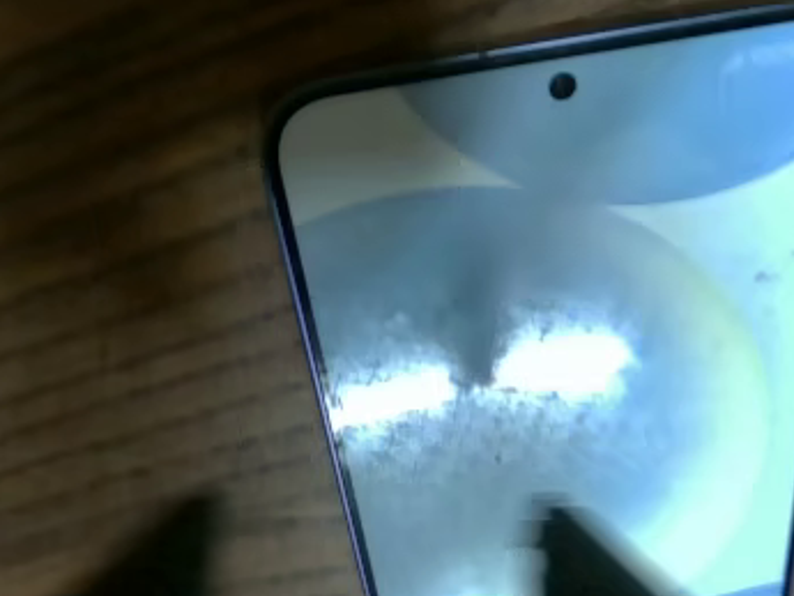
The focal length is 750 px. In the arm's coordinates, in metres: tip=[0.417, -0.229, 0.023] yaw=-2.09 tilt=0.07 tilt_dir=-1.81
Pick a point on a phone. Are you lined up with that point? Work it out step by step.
Phone: pixel (560, 201)
Spot straight below the gripper: (371, 437)
Error right in the image ≈ 0.024 m
Error up in the image ≈ 0.038 m
Image right, in the arm's axes = (cos(yaw), sin(yaw)) = (cos(-2.09), sin(-2.09)) = (-0.496, -0.868)
Image up, in the arm's axes = (-sin(yaw), cos(yaw)) = (0.868, -0.496)
Move = error right × image right + error up × image up = 0.024 × (-0.496, -0.868) + 0.038 × (0.868, -0.496) = (0.021, -0.040) m
Target = tip + move = (0.417, -0.229) + (0.021, -0.040) = (0.438, -0.269) m
Distance to move = √(0.021² + (-0.040)²) = 0.045 m
Lined up (within 0.02 m)? 0.045 ≥ 0.02, so no
